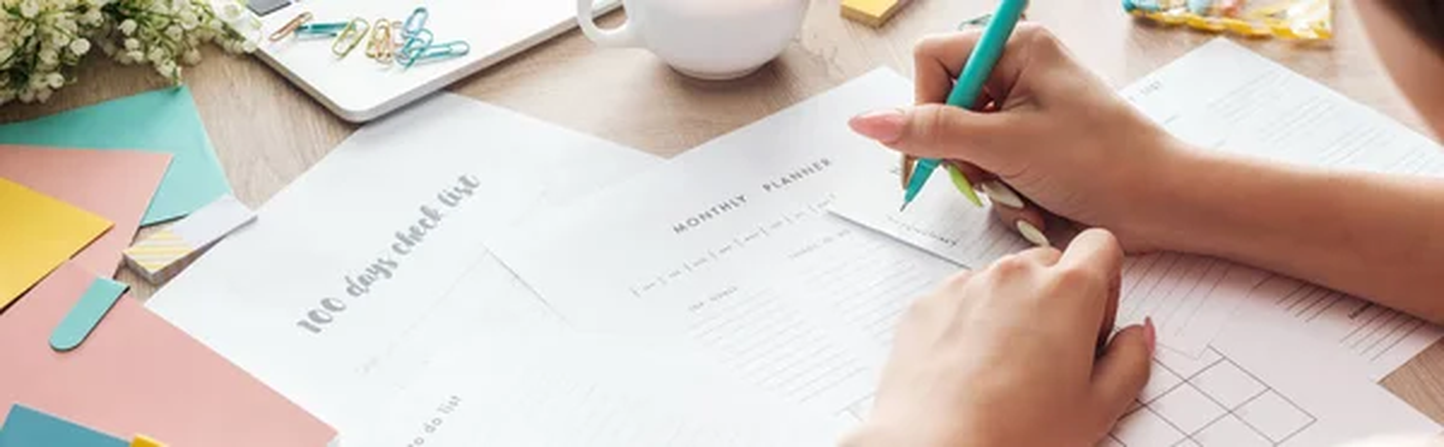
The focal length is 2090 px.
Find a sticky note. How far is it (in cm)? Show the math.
Location: (186, 239)
Edges: (131, 267), (244, 205)
Size in the image = sqrt((244 - 131)^2 + (267 - 205)^2) = 129 px
Actual size ≈ 4.5 cm
Depth = focal length * actual size / size in the image = 2090 * 4.5 / 129 = 72.9 cm
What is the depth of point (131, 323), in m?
0.694
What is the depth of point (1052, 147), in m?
0.705
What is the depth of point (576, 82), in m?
0.801
